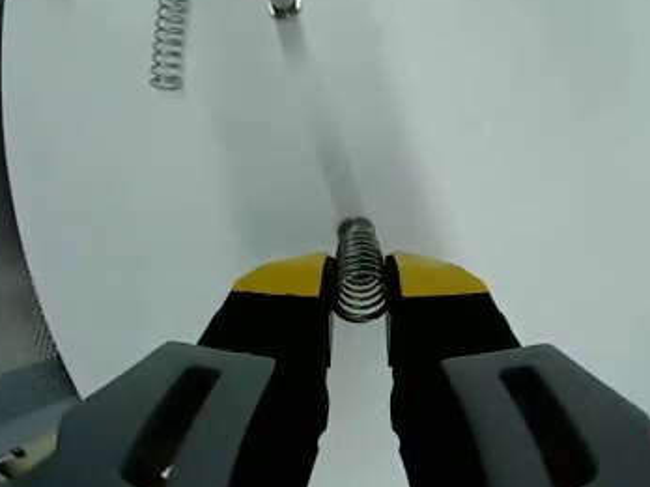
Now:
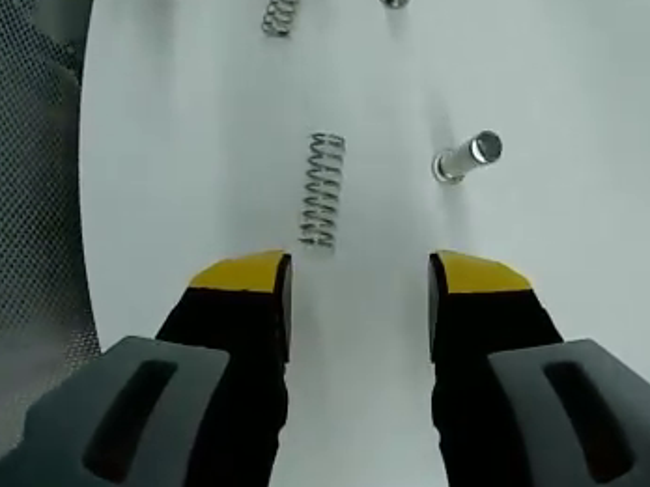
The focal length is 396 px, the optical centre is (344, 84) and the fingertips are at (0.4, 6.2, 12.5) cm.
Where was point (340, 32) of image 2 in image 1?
out of view
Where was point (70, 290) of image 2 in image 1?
[1, 215]
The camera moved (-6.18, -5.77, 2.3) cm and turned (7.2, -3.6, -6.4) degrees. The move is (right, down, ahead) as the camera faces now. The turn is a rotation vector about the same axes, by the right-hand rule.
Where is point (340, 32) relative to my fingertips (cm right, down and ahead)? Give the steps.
Match in image 1: out of view, so can't triangulate
Depth by eye ≈ 20.6 cm
Right of the camera = (x − centre x) × depth ÷ focal length = (340 − 344) × 20.6 ÷ 396 = -0.2 cm
Down from the camera = (y − centre y) × depth ÷ focal length = (32 − 84) × 20.6 ÷ 396 = -2.7 cm
Offset = (right, down, depth) − fingertips = (-0.2, -2.7, 20.6) − (0.4, 6.2, 12.5) = (-0.6, -8.9, 8.1) cm
Between the fingers? no
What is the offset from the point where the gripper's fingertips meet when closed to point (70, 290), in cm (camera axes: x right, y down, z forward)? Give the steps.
Match in image 1: (1, 215)
Lens distortion: too large to triangulate
Depth by eye ≈ 17.7 cm
Right of the camera ≈ -17.1 cm
Down from the camera ≈ 12.8 cm
Offset = (right, down, depth) − fingertips = (-17.1, 12.8, 17.7) − (0.4, 6.2, 12.5) = (-17.5, 6.6, 5.2) cm
Between the fingers? no
